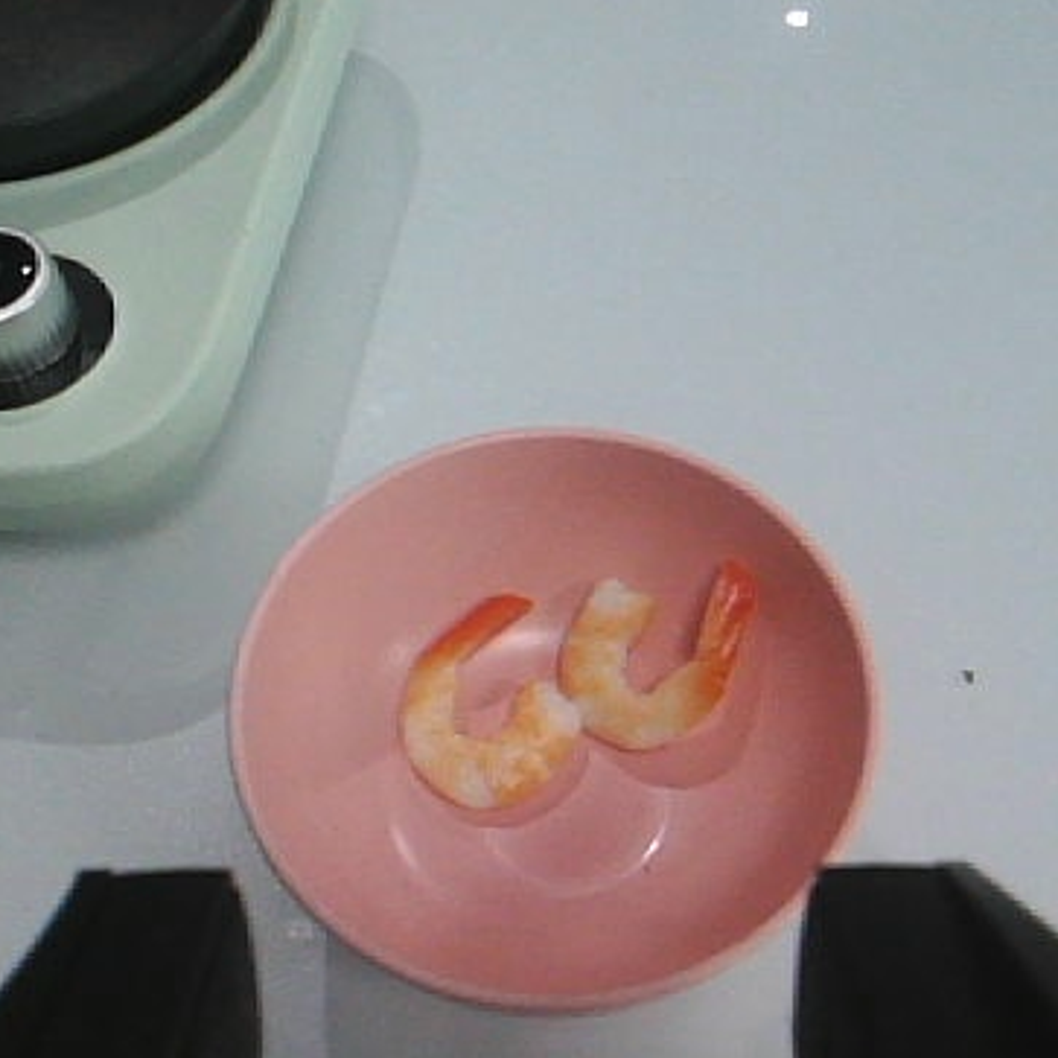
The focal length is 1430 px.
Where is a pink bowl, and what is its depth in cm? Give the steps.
Position in the image: (596, 896)
Opposite edges: (231, 721), (872, 721)
Size in pixels = 872 − 231 = 641 px
Physical size ≈ 13.3 cm
Distance = focal length × physical size / size in pixels = 1430 × 13.3 / 641 = 29.7 cm
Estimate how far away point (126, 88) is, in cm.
37.8
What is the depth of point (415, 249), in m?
0.447
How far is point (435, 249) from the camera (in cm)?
44.7
